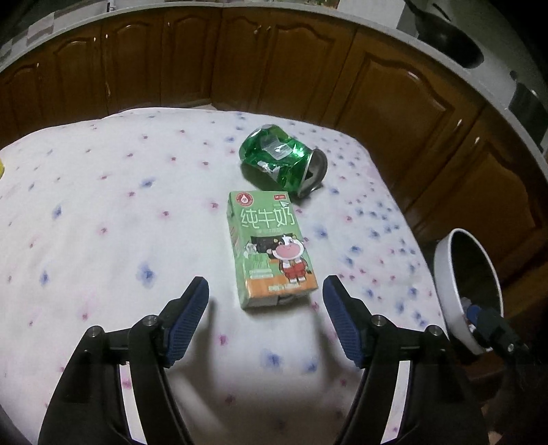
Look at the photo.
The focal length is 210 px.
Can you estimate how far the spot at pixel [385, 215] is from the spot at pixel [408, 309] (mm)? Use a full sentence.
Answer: The vector from the spot at pixel [408, 309] to the spot at pixel [385, 215] has a length of 116 mm.
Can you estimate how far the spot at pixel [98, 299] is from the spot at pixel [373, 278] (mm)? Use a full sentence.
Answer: The vector from the spot at pixel [373, 278] to the spot at pixel [98, 299] has a length of 236 mm.
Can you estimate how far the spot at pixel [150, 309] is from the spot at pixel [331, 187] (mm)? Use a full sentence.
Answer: The vector from the spot at pixel [331, 187] to the spot at pixel [150, 309] has a length of 222 mm.
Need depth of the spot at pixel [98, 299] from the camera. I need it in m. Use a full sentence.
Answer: Seen from the camera, the spot at pixel [98, 299] lies at a depth of 0.116 m.
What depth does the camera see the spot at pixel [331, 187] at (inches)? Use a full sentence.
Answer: The distance between the lens and the spot at pixel [331, 187] is 9.4 in.
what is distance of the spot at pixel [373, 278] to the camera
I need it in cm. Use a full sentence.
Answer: The estimated depth of the spot at pixel [373, 278] from the camera is 17.6 cm.
